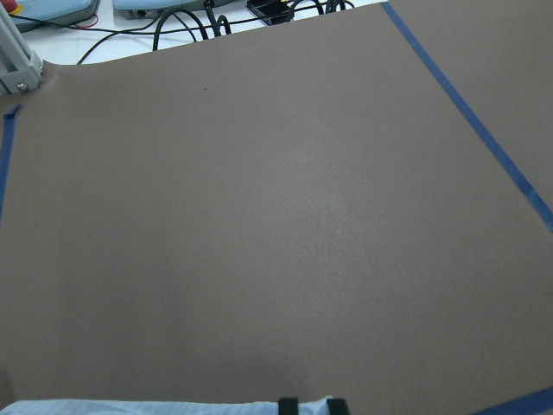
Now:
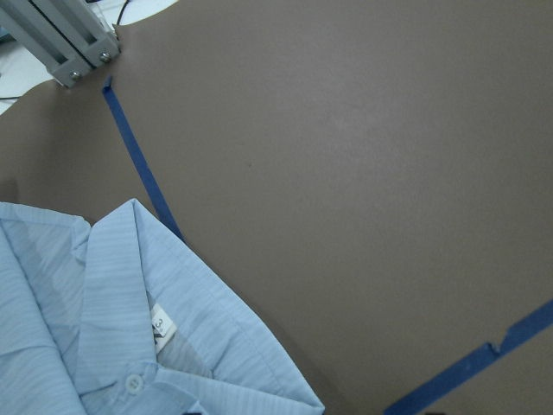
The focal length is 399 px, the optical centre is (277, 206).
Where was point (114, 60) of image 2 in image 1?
[31, 92]
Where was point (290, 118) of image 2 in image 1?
[148, 203]
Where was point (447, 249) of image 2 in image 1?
[212, 386]
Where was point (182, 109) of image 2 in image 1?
[63, 159]
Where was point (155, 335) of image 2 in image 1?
out of view
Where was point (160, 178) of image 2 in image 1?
[6, 218]
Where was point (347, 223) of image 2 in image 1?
[141, 326]
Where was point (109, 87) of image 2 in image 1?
[12, 115]
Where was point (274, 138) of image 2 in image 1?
[124, 217]
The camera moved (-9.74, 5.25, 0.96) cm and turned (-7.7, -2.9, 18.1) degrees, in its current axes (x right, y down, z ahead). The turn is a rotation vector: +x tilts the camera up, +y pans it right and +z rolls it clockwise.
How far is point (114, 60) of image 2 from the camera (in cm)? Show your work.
In image 1: (31, 92)
Lens distortion: small
Corrected for the turn = (31, 92) rotated by (7.7, 2.9, -18.1) degrees = (19, 118)
Shift in x = 19 − 114 = -95 px
Pixels from centre = 19 − 277 = -258 px
Depth = (focal length × move right − pixels from centre × move ahead) ÷ shift = (399 × (-9.74) − (-258) × 0.96) ÷ (-95) = (-3886.26 − (-247.68)) ÷ (-95) = -3638.58 ÷ (-95) = 38.3 cm
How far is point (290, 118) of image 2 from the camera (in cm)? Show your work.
In image 1: (148, 203)
Lens distortion: small
Corrected for the turn = (148, 203) rotated by (7.7, 2.9, -18.1) degrees = (166, 187)
Shift in x = 166 − 290 = -124 px
Pixels from centre = 166 − 277 = -111 px
Depth = (focal length × move right − pixels from centre × move ahead) ÷ shift = (399 × (-9.74) − (-111) × 0.96) ÷ (-124) = (-3886.26 − (-106.56)) ÷ (-124) = -3779.7 ÷ (-124) = 30.5 cm
